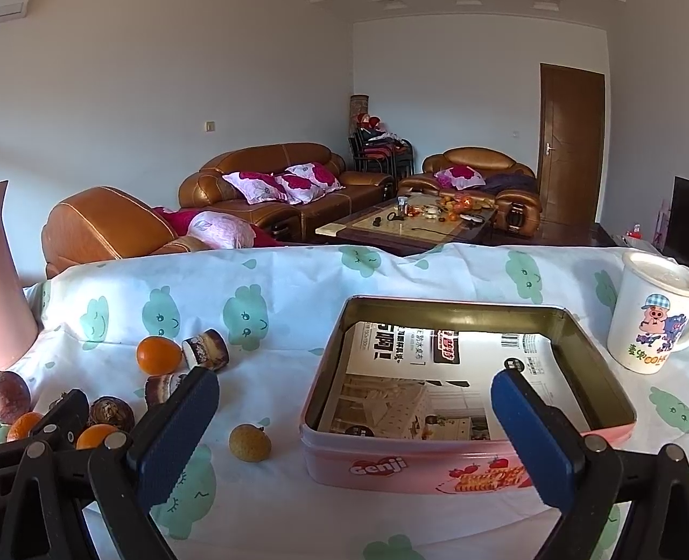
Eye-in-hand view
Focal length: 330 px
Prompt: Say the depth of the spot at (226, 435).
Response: From where the picture was taken, the spot at (226, 435) is about 0.20 meters away.

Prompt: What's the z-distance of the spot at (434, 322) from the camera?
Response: The depth of the spot at (434, 322) is 0.28 meters.

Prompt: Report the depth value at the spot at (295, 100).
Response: The camera's distance to the spot at (295, 100) comes out to 3.33 meters.

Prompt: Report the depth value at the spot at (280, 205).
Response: The camera is separated from the spot at (280, 205) by 2.24 meters.

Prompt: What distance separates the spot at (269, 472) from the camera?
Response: The distance from the camera to the spot at (269, 472) is 0.17 meters.

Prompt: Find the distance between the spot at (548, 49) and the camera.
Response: The camera's distance to the spot at (548, 49) comes out to 2.82 meters.

